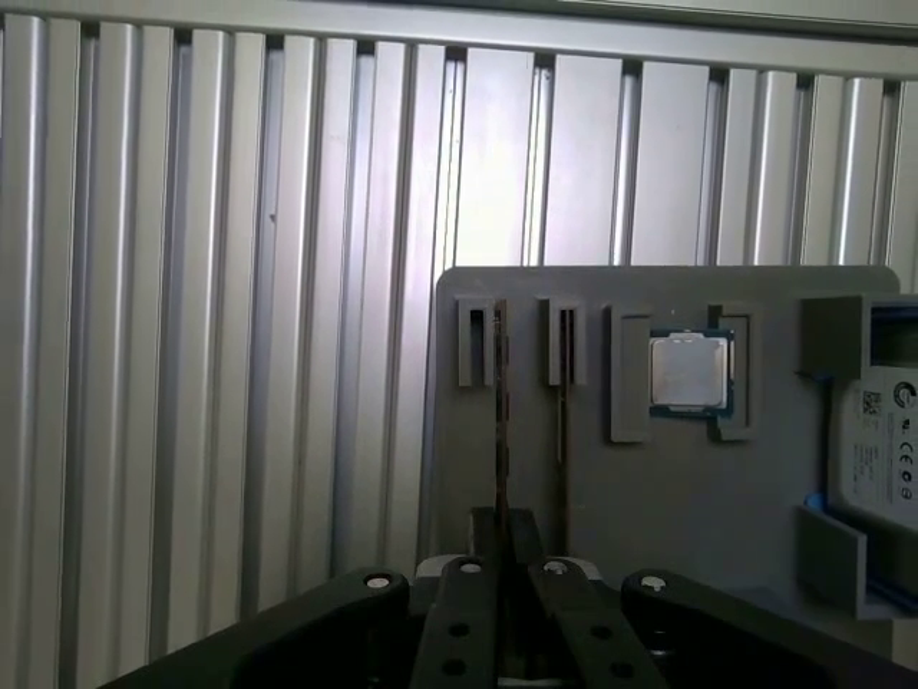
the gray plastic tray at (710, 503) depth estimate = 0.248 m
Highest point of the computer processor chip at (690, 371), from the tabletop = 0.016 m
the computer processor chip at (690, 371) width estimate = 0.032 m
